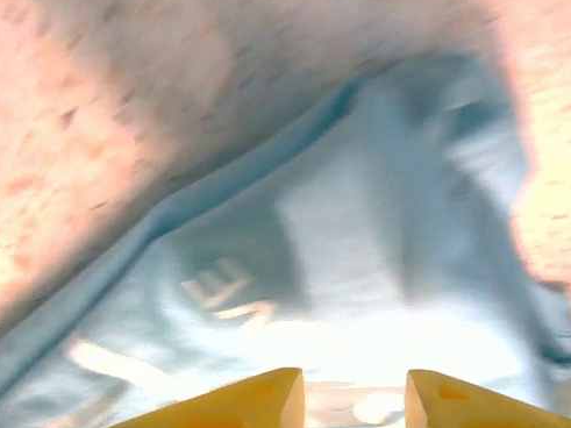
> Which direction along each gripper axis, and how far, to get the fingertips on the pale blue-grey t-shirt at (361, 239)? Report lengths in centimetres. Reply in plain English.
0.1 cm to the right, 0.6 cm up and 5.5 cm forward in the hand's frame.
